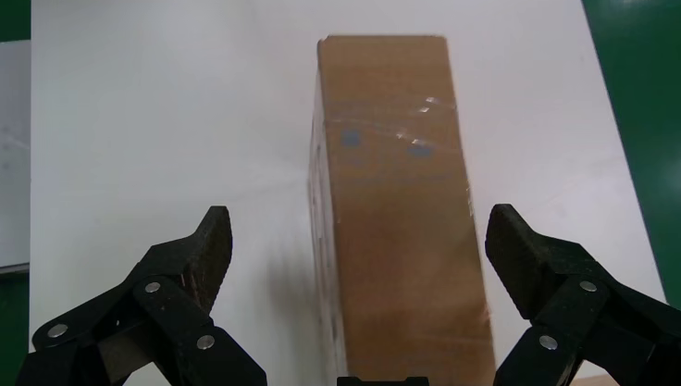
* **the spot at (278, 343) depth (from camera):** 35 cm.
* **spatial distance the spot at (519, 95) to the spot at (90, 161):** 43 cm.
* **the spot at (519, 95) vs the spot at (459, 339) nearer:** The spot at (459, 339).
